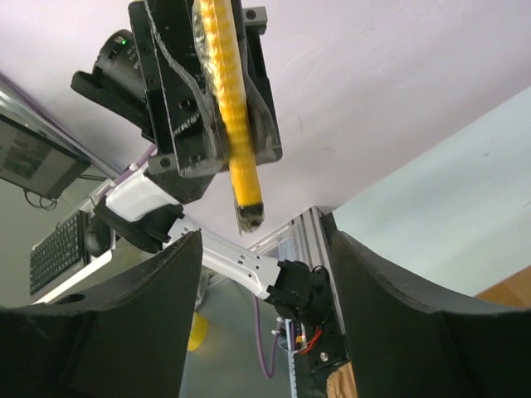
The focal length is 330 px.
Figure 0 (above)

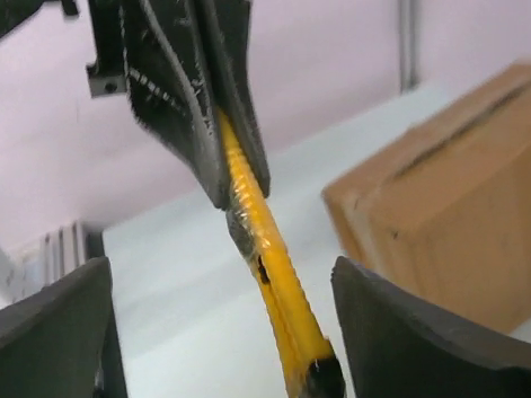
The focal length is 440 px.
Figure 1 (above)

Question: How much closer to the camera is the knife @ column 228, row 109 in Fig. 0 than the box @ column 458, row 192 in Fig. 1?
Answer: 10.5 inches

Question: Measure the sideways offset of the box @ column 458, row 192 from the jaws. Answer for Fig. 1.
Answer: Right 8.0 inches

